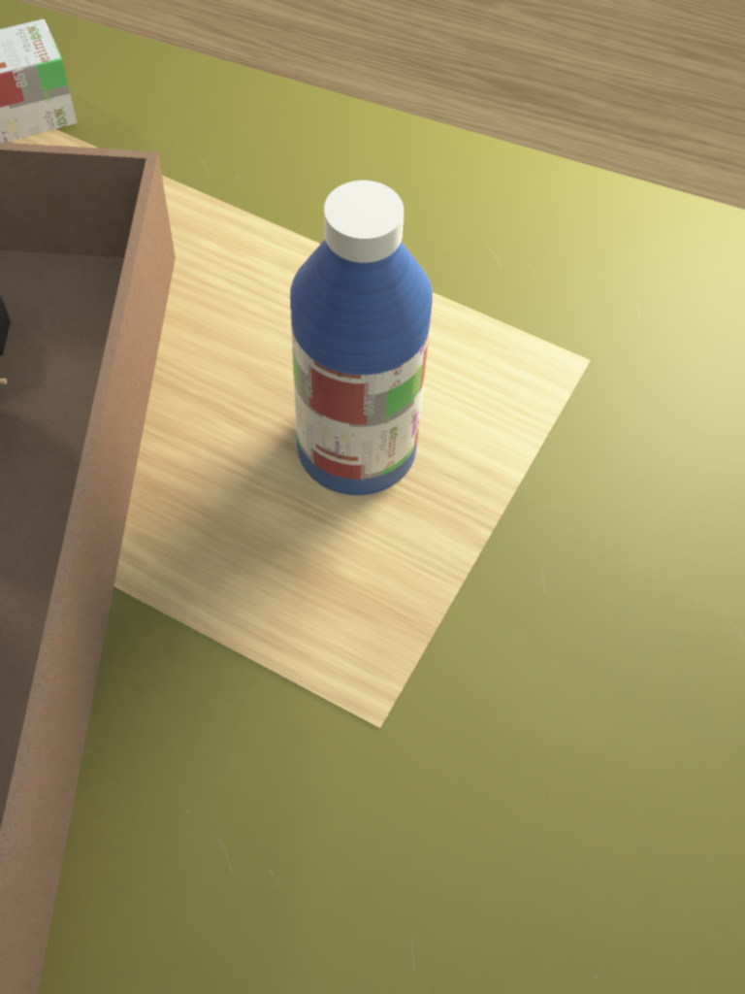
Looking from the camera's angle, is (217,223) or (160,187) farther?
(217,223)

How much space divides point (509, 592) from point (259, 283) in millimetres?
220

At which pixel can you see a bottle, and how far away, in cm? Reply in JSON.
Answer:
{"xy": [359, 345], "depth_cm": 47.3}

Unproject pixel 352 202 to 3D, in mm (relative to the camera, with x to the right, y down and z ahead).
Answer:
(-8, -112, 449)

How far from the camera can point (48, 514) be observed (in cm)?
55.5

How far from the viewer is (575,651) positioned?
0.530 m

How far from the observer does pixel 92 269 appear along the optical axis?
24.96 inches

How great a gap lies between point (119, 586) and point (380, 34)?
180.1cm

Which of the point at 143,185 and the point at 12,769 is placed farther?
the point at 143,185

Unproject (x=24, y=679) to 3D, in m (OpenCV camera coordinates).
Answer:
(-0.150, 0.079, 0.512)

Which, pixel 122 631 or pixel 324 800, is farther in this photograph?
pixel 122 631

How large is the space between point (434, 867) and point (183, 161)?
420 mm

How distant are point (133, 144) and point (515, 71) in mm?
1535

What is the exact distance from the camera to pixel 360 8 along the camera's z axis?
2.150 meters

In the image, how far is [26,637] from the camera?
0.523 metres

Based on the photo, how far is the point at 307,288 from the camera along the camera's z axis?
47.4 centimetres

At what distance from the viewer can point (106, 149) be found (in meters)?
0.579

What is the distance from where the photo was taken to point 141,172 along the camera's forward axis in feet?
1.920
